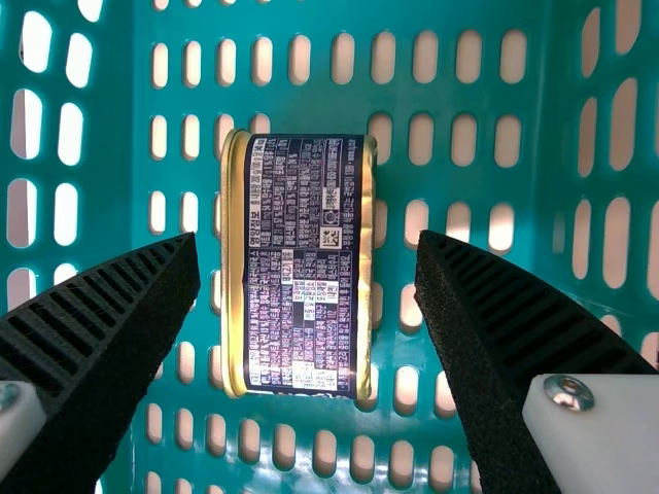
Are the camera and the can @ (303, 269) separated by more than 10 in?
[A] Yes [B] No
B
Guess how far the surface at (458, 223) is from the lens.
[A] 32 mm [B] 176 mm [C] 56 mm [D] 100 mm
B
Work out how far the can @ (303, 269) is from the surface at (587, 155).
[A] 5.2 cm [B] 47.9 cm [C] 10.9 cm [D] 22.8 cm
C
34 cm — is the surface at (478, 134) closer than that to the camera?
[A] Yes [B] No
A
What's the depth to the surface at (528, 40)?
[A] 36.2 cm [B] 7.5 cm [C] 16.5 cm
C
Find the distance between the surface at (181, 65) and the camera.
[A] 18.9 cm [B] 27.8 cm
A
